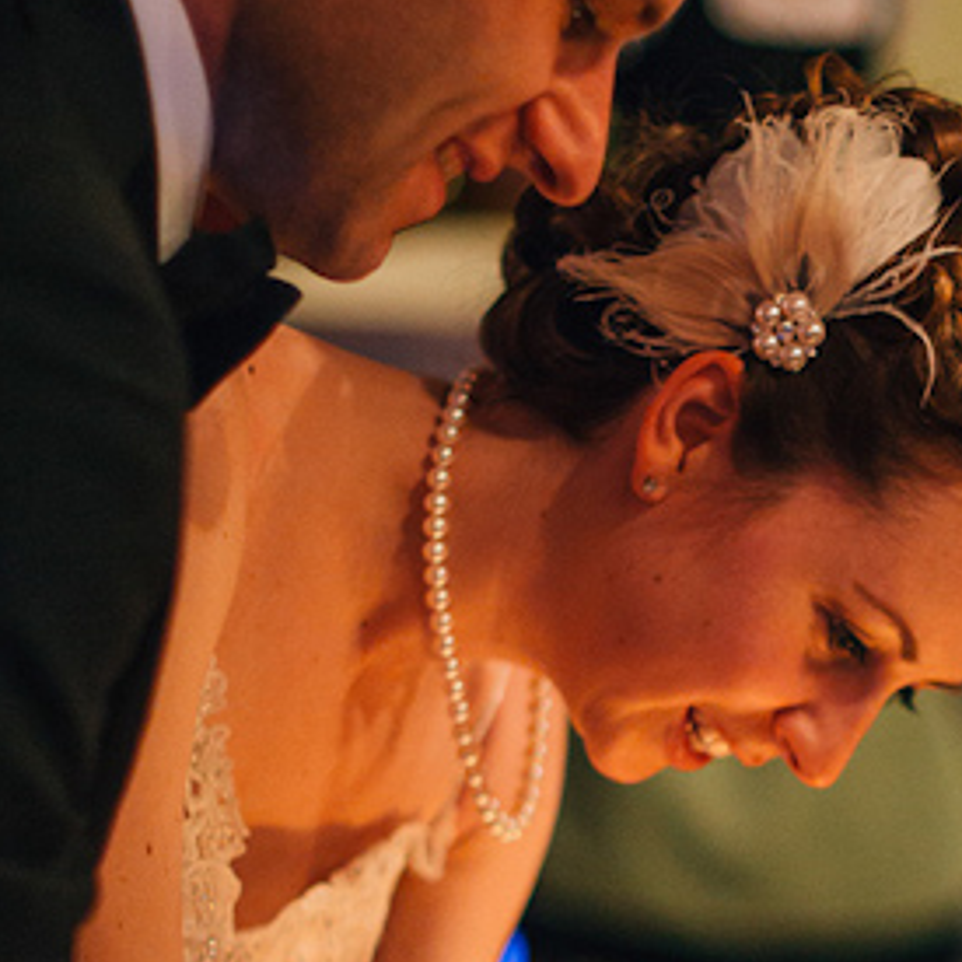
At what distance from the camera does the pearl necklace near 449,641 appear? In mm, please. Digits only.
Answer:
1901
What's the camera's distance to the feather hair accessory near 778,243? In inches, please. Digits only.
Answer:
68.5
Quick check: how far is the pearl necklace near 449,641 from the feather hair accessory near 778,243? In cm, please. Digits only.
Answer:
25.3
